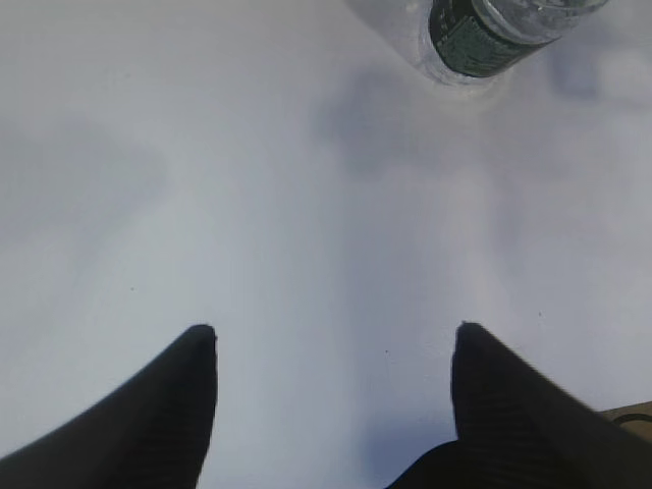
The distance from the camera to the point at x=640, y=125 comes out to 318 mm.
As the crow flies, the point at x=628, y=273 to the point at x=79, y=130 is 337 mm.
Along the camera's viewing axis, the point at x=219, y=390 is 287 mm out.
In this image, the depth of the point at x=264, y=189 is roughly 288 mm.
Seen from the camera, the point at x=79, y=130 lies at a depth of 275 mm.
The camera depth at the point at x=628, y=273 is 319 mm.
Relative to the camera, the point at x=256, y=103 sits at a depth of 286 mm.
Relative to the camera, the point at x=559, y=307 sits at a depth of 314 mm.
